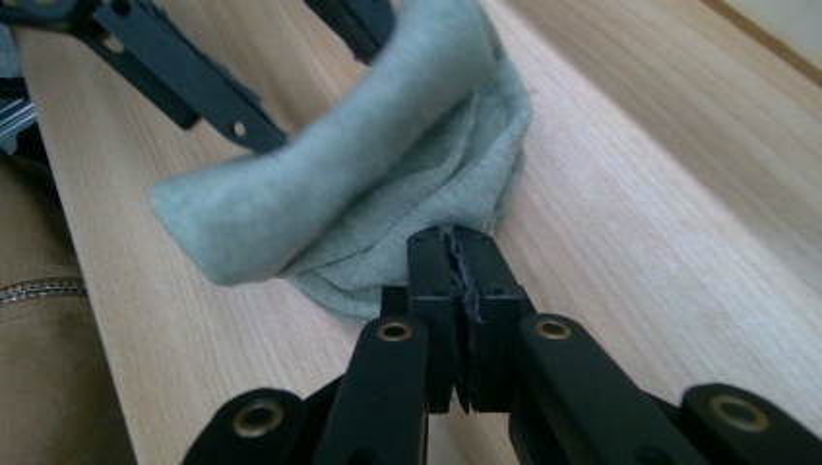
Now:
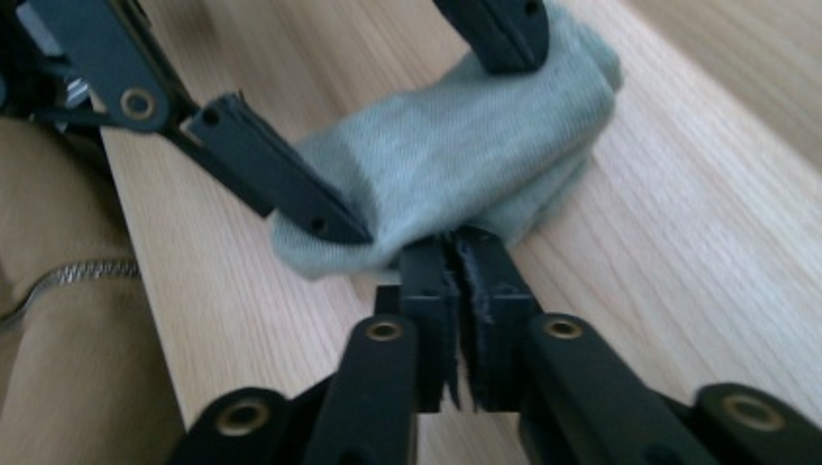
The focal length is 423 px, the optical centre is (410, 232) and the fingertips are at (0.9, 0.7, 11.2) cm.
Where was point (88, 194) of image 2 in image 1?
[35, 215]
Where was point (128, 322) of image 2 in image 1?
[75, 340]
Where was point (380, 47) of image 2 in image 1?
[320, 71]
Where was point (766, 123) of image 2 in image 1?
[649, 132]
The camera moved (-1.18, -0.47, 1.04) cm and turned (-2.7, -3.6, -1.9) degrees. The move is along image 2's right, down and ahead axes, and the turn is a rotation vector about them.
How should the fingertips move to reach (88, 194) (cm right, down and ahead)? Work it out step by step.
In image 1: (35, 215)
Lens distortion: small
Without the rotation = (35, 215) rotated by (2.7, 3.6, 1.9) degrees = (80, 185)
Shift in y = 185 - 194 = -9 px, too small to triangulate
Estimated depth ≈ 17.3 cm
Right of the camera = (x - centre x) * depth / focal length = (88 - 410) * 17.3 / 423 = -13.2 cm
Down from the camera = (y - centre y) * depth / focal length = (194 - 232) * 17.3 / 423 = -1.6 cm
From the fingertips = (right, down, depth) - fingertips = (-13.2, -1.6, 17.3) - (0.9, 0.7, 11.2) = (-14.1, -2.3, 6.1) cm
Between the fingers? no
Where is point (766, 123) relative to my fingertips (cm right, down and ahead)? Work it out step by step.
In image 1: (649, 132)
Lens distortion: small
Without the rotation = (649, 132) rotated by (2.7, 3.6, 1.9) degrees = (692, 115)
Shift in x = 692 - 766 = -74 px
Pixels from centre = 692 - 410 = 282 px
Depth = (focal length * move right - pixels from centre * move ahead) / shift = (423 * (-1.18) - 282 * 1.04) / (-74) = (-499.14 - 293.28) / (-74) = -792.42 / (-74) = 10.7 cm
Right of the camera = (x - centre x) * depth / focal length = (766 - 410) * 10.7 / 423 = 9.0 cm
Down from the camera = (y - centre y) * depth / focal length = (123 - 232) * 10.7 / 423 = -2.8 cm
From the fingertips = (right, down, depth) - fingertips = (9.0, -2.8, 10.7) - (0.9, 0.7, 11.2) = (8.1, -3.5, -0.5) cm
Between the fingers? no
